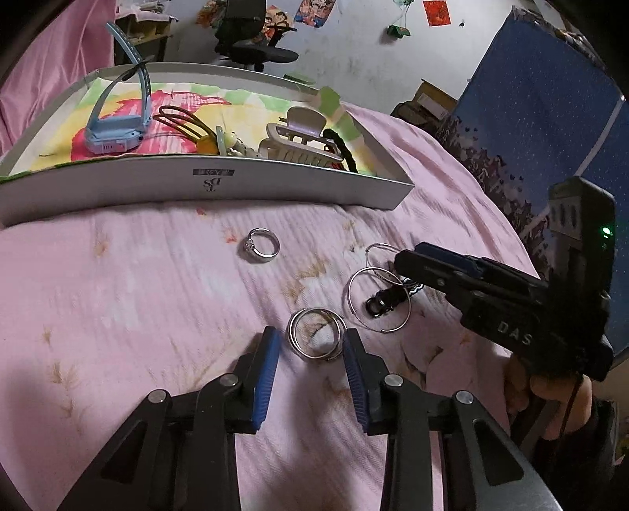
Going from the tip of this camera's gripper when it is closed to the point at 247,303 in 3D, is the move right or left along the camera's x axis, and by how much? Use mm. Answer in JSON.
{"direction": "left", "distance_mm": 28}

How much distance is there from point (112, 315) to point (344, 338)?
9.9 centimetres

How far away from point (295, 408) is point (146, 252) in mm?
96

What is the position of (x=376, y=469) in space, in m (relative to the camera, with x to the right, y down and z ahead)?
(0.029, 0.085, 0.077)

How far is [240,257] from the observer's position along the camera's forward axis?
0.121 metres

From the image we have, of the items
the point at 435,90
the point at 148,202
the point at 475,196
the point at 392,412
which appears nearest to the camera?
the point at 392,412

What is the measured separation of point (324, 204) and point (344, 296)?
7.6 centimetres

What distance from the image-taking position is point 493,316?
8.6 cm

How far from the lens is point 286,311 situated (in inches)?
4.43

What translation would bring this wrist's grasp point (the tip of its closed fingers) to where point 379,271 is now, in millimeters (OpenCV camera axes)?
(45, -37, 24)

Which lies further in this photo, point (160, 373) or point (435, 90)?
point (435, 90)

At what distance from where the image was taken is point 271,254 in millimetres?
130

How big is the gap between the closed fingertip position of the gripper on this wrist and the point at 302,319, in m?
0.022

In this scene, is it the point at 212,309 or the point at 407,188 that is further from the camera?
the point at 407,188

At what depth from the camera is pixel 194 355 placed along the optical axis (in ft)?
0.258

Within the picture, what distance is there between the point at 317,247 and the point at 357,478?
0.412 feet

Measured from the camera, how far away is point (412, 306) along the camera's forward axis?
0.147 metres

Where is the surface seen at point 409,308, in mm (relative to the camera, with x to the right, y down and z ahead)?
(63, 22, 144)

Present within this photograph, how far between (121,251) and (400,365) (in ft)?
0.504

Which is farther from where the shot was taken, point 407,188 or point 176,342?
point 407,188

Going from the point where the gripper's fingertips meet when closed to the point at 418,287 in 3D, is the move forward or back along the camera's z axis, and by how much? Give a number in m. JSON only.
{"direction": "forward", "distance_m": 0.025}

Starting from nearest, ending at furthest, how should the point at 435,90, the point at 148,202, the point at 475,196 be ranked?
the point at 148,202, the point at 475,196, the point at 435,90

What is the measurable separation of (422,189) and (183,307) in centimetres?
30.2

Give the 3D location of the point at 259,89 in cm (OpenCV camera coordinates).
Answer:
(-7.2, -26.0, 26.4)

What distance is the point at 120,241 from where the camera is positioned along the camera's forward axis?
90mm

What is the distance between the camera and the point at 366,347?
0.383ft

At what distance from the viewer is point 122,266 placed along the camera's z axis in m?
0.084
